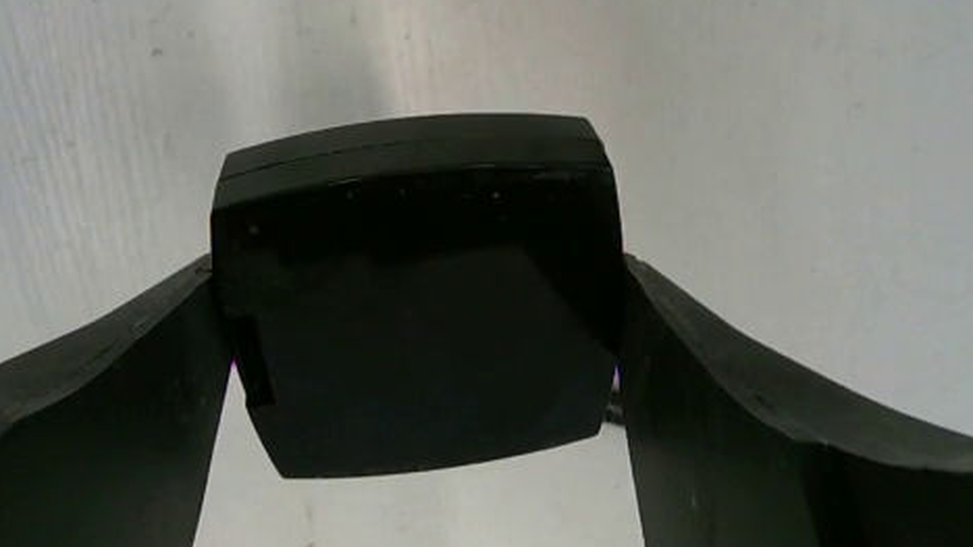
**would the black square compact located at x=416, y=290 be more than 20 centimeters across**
no

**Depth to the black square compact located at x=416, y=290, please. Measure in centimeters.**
13.4 centimeters

